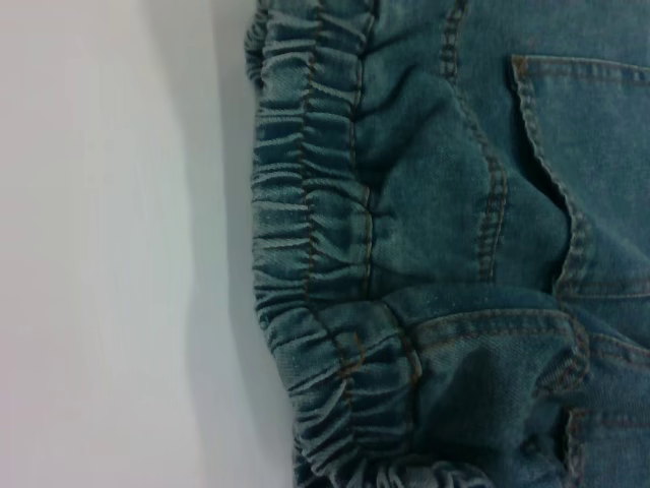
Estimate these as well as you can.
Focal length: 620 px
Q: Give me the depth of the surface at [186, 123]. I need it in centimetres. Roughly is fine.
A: Approx. 22 cm.
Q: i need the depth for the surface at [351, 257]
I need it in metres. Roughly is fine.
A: Approx. 0.22 m.
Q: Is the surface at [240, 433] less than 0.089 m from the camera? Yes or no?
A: No.
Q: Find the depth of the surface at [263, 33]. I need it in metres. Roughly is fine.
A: Approx. 0.22 m.
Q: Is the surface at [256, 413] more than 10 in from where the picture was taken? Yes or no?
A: No.
